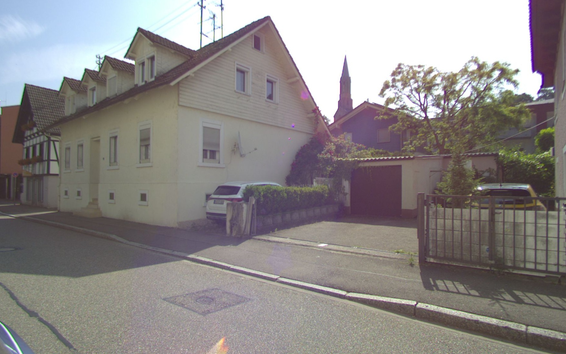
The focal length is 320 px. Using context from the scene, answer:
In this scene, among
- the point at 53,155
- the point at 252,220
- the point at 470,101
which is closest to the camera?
the point at 252,220

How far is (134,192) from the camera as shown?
43.9 ft

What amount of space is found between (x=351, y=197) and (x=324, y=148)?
3.18 m

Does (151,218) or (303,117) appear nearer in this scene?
(151,218)

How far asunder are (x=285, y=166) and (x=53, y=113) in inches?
772

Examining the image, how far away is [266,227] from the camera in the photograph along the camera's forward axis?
1014 centimetres

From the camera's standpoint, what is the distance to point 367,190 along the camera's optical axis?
14.5m

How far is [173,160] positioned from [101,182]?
6518 millimetres

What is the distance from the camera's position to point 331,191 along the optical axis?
45.2 ft

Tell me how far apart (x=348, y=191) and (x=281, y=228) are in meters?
5.19

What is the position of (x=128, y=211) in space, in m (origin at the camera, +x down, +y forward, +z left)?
(1.44, 13.64, 6.68)

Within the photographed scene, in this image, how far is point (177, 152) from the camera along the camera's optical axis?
37.7ft

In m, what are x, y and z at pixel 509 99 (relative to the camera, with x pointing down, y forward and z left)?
(-4.78, 21.12, -14.35)

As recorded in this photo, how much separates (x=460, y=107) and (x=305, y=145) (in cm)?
1227

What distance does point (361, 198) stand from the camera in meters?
14.6

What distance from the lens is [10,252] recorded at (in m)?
7.37

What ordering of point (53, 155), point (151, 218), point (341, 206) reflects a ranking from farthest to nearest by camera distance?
1. point (53, 155)
2. point (341, 206)
3. point (151, 218)

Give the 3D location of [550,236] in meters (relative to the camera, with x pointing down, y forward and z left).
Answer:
(0.91, 5.27, -4.22)

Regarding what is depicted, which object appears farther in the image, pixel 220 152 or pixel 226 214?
pixel 220 152

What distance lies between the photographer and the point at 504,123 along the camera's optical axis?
2160cm

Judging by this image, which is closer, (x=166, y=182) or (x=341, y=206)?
(x=166, y=182)

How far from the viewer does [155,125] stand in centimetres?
1245

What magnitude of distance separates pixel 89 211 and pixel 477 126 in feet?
88.8
